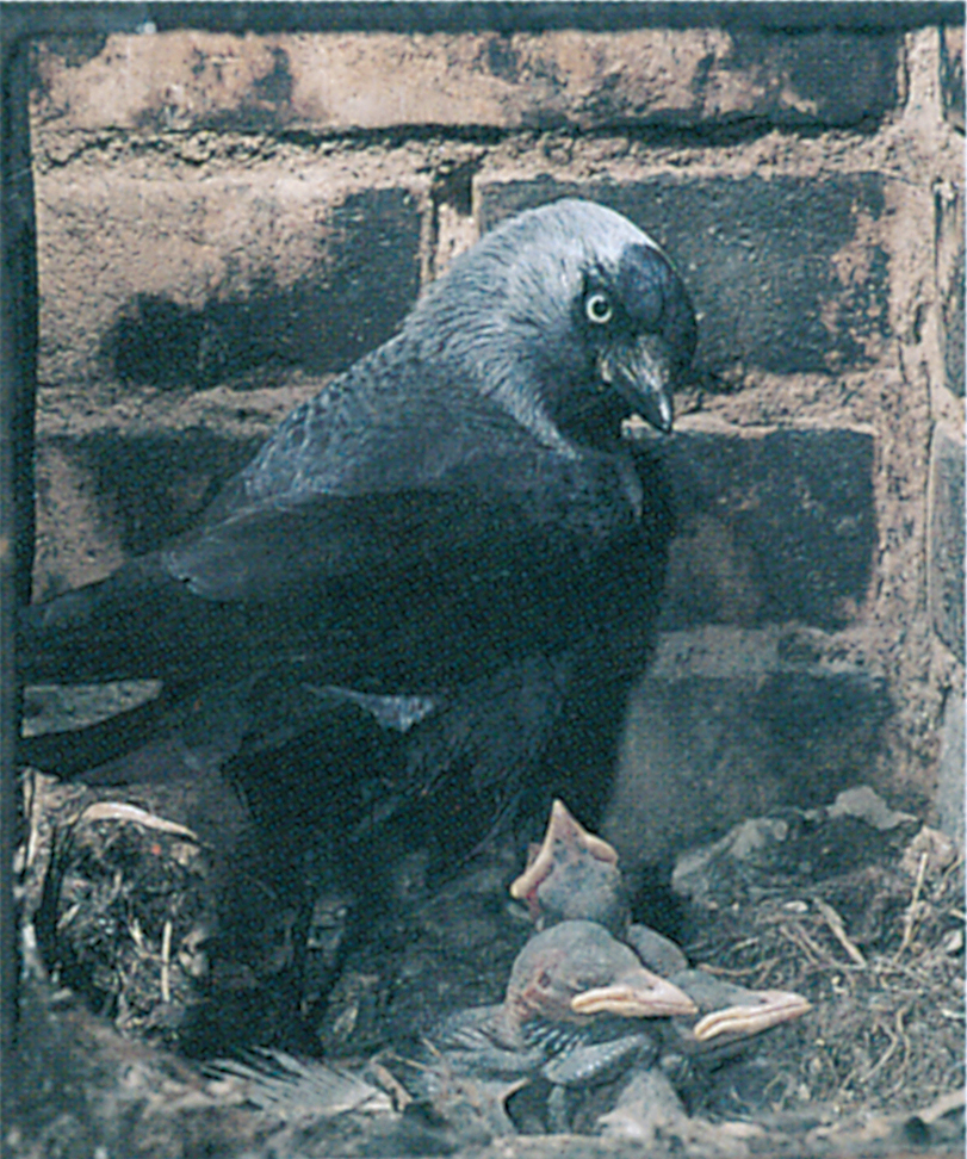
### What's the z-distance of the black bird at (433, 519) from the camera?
about 51.0 centimetres

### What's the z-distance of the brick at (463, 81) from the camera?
about 51.1 centimetres

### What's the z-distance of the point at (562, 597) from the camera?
about 52.4 centimetres

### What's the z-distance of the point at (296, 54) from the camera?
about 50.7 centimetres

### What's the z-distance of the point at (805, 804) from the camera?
about 54.6 centimetres

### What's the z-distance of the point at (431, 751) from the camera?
about 52.5 centimetres

